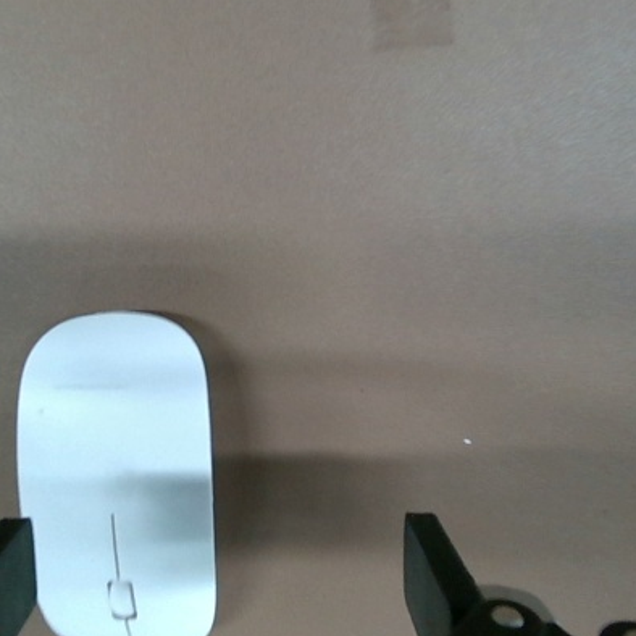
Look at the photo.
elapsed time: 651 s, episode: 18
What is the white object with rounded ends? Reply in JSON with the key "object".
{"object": "computer mouse"}
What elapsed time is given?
The elapsed time is 651 s.
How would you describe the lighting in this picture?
Dim and uneven, with soft shadows
So is the mouse located at x=118, y=481 left of the fingers, or right of them? Reply in plain English.
Aligning the TCP with the mouse located at x=118, y=481 requires a shift to the left.
What's the depth to the mouse located at x=118, y=481? Reply in plain English.
In this image, the depth of the mouse located at x=118, y=481 is roughly 18.3 cm.
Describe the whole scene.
A white computer mouse lies on a plain brownish surface at the lower left. Dark gripper fingers reach in from the bottom edge, one on either side of the view. Soft shadows fall across the surface, and a faint darker patch shows at the top.
